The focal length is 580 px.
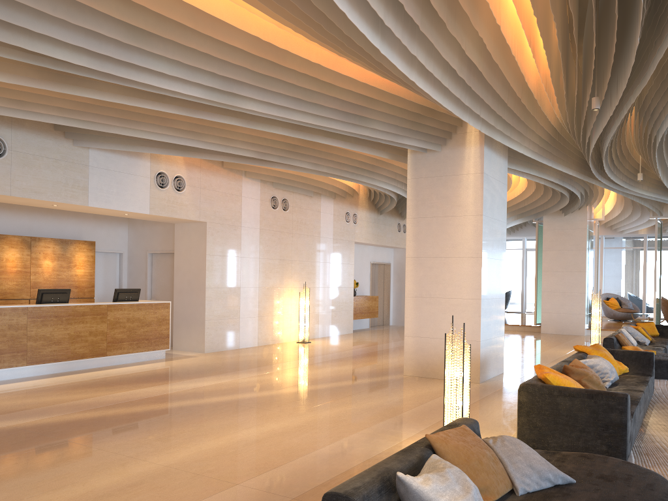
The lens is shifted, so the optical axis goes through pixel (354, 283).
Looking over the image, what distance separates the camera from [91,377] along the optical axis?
8.52 metres

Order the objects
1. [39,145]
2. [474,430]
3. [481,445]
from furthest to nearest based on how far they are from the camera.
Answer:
[39,145], [474,430], [481,445]

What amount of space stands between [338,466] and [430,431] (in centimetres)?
145

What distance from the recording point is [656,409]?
6942mm

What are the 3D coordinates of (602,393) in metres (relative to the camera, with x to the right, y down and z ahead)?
(2.10, 0.93, 4.88)

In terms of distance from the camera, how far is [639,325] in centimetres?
1349

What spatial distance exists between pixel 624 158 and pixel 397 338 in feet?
22.8

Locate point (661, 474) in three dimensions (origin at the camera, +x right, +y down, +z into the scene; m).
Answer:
(2.42, 1.50, 4.55)

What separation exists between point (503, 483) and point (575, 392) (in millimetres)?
2070

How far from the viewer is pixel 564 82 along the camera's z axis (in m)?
6.96

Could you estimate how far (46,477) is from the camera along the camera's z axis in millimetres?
4270

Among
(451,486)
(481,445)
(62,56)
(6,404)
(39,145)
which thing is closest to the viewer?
(451,486)

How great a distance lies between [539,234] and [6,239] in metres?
14.3

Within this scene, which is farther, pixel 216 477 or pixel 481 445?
pixel 216 477

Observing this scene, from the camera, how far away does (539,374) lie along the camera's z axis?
5.56m

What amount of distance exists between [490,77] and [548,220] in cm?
1164

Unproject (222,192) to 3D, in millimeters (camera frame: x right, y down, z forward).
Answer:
(-2688, -1870, 11788)

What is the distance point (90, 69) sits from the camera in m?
5.84

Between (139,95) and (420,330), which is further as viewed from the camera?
(420,330)

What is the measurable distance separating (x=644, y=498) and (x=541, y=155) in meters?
7.31

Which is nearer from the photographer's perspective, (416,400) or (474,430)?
(474,430)

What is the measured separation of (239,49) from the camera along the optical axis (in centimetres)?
611

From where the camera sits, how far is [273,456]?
192 inches
